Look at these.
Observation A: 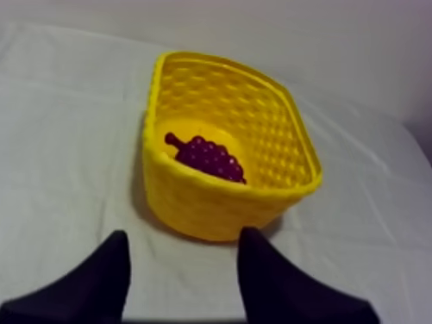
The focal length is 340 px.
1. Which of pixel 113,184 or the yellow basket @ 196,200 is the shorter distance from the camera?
The yellow basket @ 196,200.
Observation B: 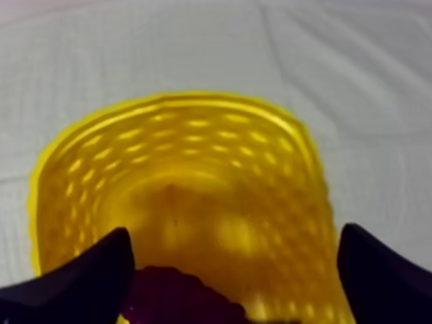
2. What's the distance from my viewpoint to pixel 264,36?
Roughly 350 mm.
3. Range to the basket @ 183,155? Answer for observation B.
Roughly 281 mm.
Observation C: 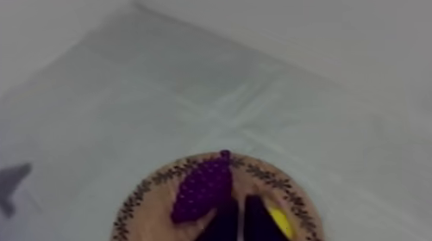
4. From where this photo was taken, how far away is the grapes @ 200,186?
Roughly 469 mm.
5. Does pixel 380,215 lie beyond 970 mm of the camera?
Nope.
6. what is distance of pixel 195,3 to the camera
Roughly 789 mm.
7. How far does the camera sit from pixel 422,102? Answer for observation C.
Roughly 524 mm.
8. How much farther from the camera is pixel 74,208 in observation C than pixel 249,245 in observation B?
234 mm.
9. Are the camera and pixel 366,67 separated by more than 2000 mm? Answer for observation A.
Nope.
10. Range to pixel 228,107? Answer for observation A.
Roughly 467 mm.
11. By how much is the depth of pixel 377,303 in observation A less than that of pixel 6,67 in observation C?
355 mm.
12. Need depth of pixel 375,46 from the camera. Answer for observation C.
Roughly 539 mm.
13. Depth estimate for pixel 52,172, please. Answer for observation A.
Roughly 338 mm.
